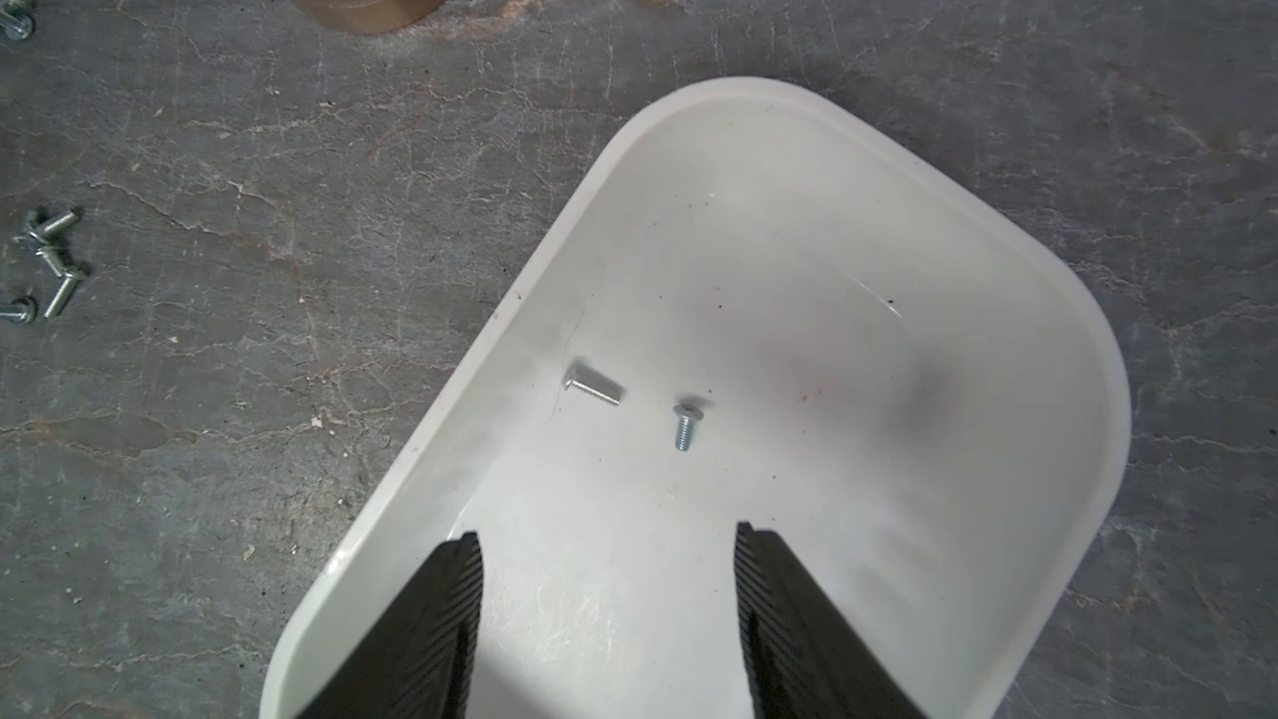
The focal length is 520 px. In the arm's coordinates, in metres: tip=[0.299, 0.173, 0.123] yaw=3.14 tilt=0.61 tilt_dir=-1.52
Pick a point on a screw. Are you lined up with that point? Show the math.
Screw: pixel (688, 413)
Where the gripper would land, going straight down: (620, 466)
Offset right in the image ≈ 0.027 m
Offset up in the image ≈ 0.019 m
Image right, in the arm's axes = (cos(yaw), sin(yaw)) = (cos(3.14), sin(3.14)) = (-1.000, 0.002)
Image up, in the arm's axes = (-sin(yaw), cos(yaw)) = (-0.002, -1.000)
Move = offset right × image right + offset up × image up = 0.027 × (-1.000, 0.002) + 0.019 × (-0.002, -1.000) = (-0.027, -0.019) m
New position = tip + move = (0.299, 0.173) + (-0.027, -0.019) = (0.272, 0.154) m
Length of the move = √((-0.027)² + (-0.019)²) = 0.033 m
Lined up (within 0.02 m)? 0.033 ≥ 0.02, so no
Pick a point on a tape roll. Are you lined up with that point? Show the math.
Tape roll: pixel (380, 2)
Where the gripper would land, going straight down: (620, 466)
Offset right in the image ≈ -0.099 m
Offset up in the image ≈ 0.173 m
Image right, in the arm's axes = (cos(yaw), sin(yaw)) = (cos(3.14), sin(3.14)) = (-1.000, 0.002)
Image up, in the arm's axes = (-sin(yaw), cos(yaw)) = (-0.002, -1.000)
Move = offset right × image right + offset up × image up = -0.099 × (-1.000, 0.002) + 0.173 × (-0.002, -1.000) = (0.099, -0.173) m
New position = tip + move = (0.299, 0.173) + (0.099, -0.173) = (0.398, 0.000) m
Length of the move = √(0.099² + (-0.173)²) = 0.199 m
Lined up (within 0.02 m)? 0.199 ≥ 0.02, so no
